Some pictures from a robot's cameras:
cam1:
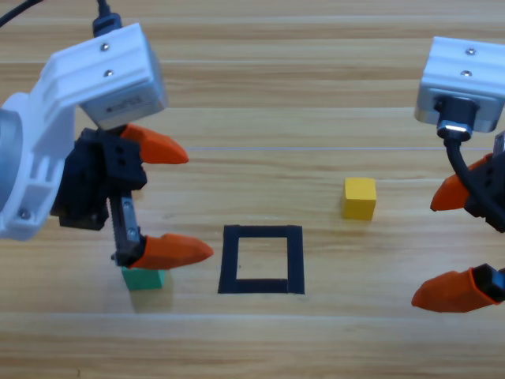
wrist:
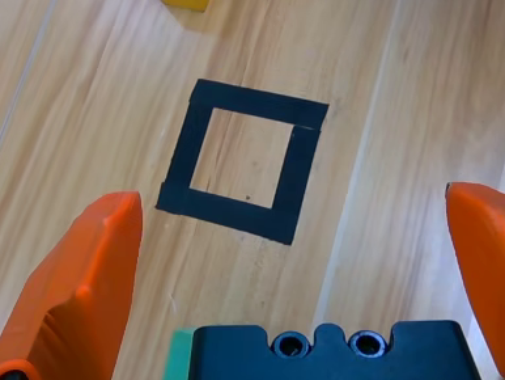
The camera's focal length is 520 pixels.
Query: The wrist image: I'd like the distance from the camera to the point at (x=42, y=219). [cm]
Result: 39.7cm
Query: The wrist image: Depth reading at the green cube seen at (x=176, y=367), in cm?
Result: 30.5cm
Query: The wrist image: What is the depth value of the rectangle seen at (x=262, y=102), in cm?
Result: 37.2cm
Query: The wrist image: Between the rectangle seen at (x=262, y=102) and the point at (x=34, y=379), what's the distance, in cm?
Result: 30.7cm
